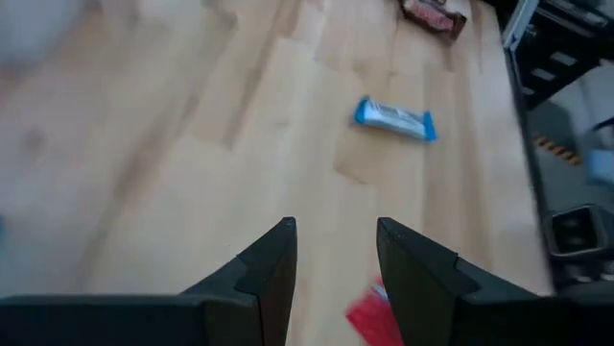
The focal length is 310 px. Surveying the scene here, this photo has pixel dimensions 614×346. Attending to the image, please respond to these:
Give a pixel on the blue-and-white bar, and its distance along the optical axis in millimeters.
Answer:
(395,119), 307 millimeters

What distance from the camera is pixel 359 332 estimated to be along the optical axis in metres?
0.219

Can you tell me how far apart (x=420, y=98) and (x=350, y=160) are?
13.6 cm

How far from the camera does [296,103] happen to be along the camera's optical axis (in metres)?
0.297

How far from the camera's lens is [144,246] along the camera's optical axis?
0.203m

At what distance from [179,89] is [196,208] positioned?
0.109m

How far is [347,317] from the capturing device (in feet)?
0.728

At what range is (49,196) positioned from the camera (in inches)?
7.84

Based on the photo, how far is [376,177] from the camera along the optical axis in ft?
0.938

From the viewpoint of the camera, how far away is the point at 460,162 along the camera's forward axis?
0.328m

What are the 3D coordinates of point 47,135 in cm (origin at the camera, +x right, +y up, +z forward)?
(-18.4, 2.9, 21.5)

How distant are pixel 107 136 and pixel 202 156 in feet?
0.225

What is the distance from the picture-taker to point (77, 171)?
0.211m

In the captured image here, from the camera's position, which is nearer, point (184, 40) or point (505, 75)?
point (184, 40)

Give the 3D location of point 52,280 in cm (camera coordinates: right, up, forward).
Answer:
(-15.1, -6.1, 18.1)

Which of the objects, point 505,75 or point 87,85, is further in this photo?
point 505,75

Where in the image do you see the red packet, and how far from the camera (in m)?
(369, 312), 0.225 m

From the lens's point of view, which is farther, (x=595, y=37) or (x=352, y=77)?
(x=595, y=37)

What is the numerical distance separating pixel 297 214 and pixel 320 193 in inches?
1.13
